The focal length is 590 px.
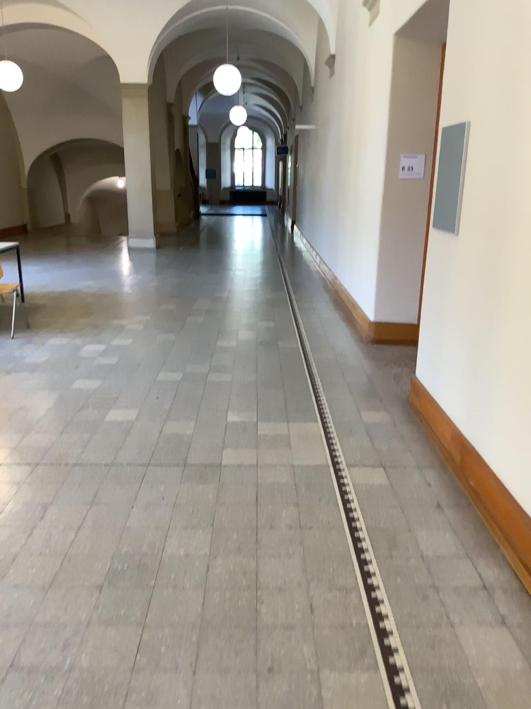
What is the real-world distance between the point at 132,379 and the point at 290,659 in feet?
9.52

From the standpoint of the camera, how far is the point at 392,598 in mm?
2229

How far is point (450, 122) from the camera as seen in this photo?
341 centimetres

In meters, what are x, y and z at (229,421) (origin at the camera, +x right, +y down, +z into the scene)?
(-0.23, 0.48, 3.83)

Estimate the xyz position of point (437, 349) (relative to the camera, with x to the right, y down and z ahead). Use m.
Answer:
(1.08, 0.01, 3.68)

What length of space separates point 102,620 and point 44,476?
1.20 metres

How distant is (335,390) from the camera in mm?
4355

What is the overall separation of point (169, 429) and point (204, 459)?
1.60ft

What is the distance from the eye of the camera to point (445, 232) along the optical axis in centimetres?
347

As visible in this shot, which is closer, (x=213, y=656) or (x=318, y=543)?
(x=213, y=656)

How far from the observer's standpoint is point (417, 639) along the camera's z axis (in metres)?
2.05

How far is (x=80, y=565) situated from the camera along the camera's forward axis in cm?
240

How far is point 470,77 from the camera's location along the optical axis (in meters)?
3.12

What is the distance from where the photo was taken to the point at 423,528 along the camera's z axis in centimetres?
268

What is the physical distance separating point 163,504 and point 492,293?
1.88 metres

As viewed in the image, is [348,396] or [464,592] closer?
[464,592]

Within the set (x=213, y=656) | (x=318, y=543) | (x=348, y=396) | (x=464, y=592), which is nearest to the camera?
(x=213, y=656)

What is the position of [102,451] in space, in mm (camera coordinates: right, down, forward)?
(-938, 605, 3400)

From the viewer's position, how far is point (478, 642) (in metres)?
2.04

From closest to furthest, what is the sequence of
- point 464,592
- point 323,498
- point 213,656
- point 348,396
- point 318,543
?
1. point 213,656
2. point 464,592
3. point 318,543
4. point 323,498
5. point 348,396

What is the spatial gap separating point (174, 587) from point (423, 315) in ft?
7.92

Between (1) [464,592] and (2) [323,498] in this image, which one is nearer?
(1) [464,592]

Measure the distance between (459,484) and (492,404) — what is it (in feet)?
1.70
